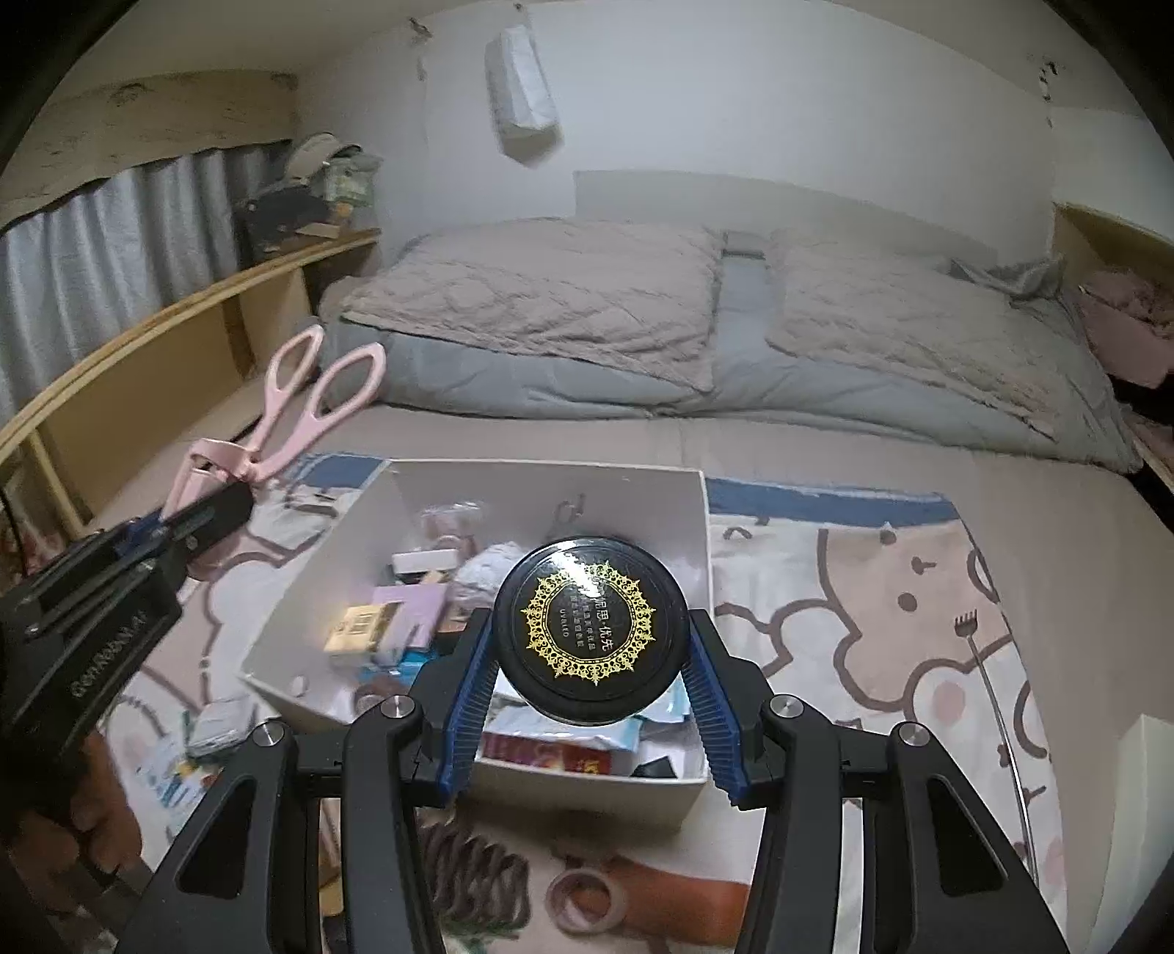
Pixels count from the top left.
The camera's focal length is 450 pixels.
need width of the gold label
(in inches) A rough figure will do.
=> 1 in
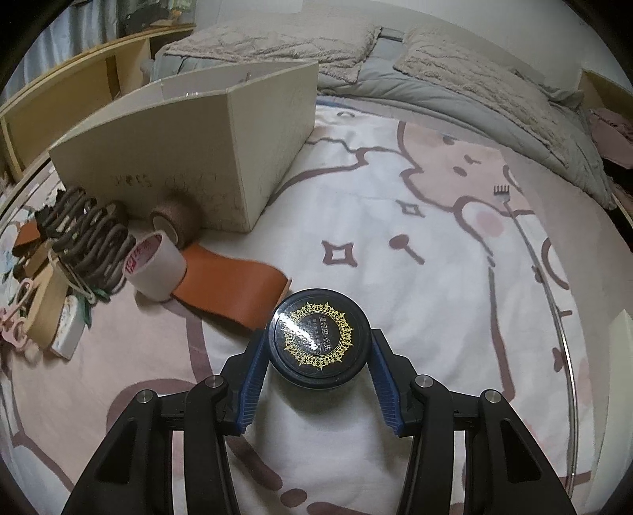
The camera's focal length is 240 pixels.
need width of the round black tin
(in inches) A rough figure will do.
=> 2 in
